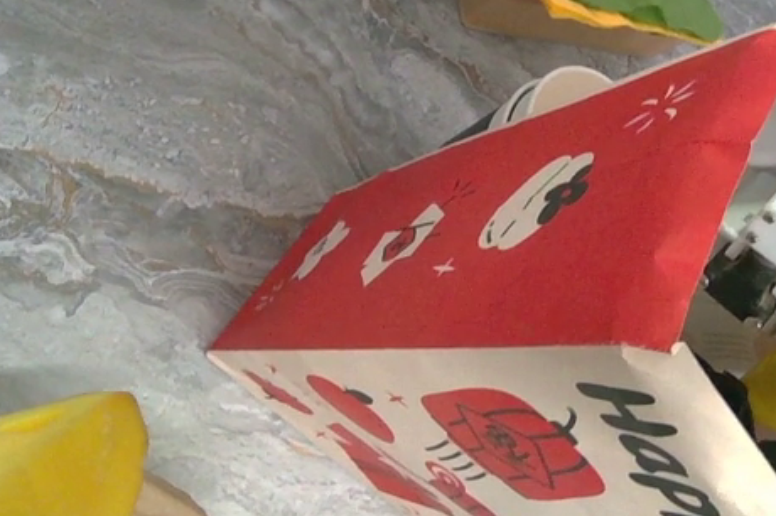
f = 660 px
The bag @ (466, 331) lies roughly 6cm from the fingertips.
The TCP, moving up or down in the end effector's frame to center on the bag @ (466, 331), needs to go 3cm down.
